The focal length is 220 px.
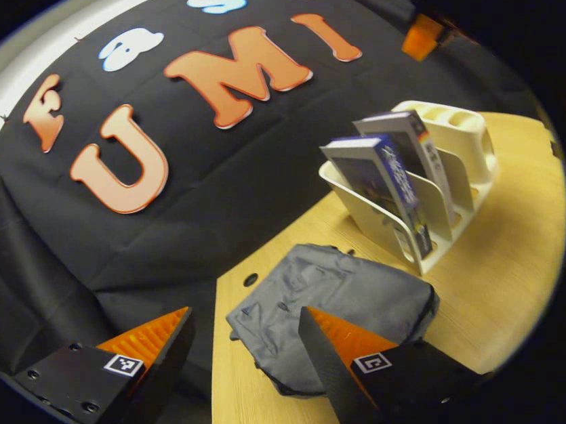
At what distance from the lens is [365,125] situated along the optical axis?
37.8 cm

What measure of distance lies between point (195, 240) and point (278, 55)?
71.9 cm

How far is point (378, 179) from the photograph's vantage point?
1.015 feet

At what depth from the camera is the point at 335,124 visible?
627 mm

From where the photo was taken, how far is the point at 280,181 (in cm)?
67.4

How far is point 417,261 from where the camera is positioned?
1.020ft

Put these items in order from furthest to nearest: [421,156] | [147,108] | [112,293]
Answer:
1. [112,293]
2. [147,108]
3. [421,156]

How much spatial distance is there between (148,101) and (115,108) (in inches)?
4.44

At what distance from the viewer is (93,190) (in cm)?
47.9

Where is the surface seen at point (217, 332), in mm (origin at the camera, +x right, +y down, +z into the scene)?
(-165, 379, 492)

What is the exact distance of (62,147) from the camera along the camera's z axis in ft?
1.298

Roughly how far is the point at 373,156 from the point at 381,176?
0.132 feet

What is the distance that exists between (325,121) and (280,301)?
58.1 cm

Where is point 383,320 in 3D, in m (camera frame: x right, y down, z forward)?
(0.162, 0.180, 0.267)

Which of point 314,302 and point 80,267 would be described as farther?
point 80,267

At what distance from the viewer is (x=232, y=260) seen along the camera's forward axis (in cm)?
74.3

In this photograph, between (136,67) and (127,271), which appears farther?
(127,271)

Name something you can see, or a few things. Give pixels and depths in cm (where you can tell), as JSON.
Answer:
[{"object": "table", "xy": [493, 288]}, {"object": "white rack", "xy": [402, 231], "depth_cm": 28.4}, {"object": "grey schoolbag", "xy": [362, 294], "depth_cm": 33.2}]
